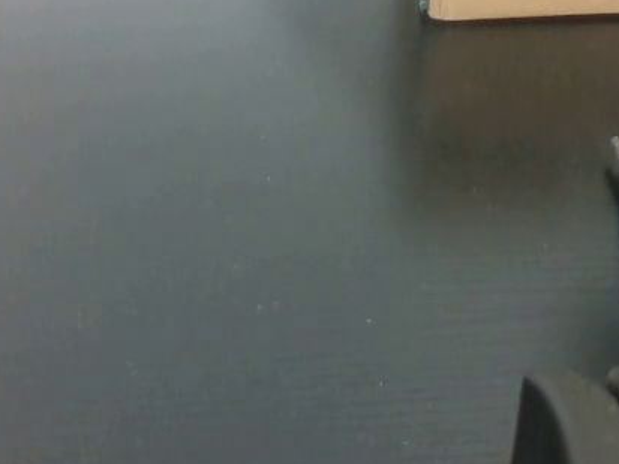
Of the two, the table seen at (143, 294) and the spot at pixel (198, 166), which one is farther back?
The spot at pixel (198, 166) is more distant.
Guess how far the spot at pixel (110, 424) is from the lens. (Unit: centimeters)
I'd estimate 29.7 cm.
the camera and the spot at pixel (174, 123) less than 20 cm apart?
No
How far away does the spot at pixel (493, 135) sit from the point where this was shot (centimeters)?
Estimated at 42.1 cm.
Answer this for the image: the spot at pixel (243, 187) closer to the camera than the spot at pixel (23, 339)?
No
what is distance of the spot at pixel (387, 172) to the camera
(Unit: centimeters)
40.1 cm from the camera.
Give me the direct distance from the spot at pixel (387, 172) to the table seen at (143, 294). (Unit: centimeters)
I'd say 12.3 cm.
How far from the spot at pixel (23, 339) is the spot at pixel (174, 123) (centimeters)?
roughly 14.7 cm
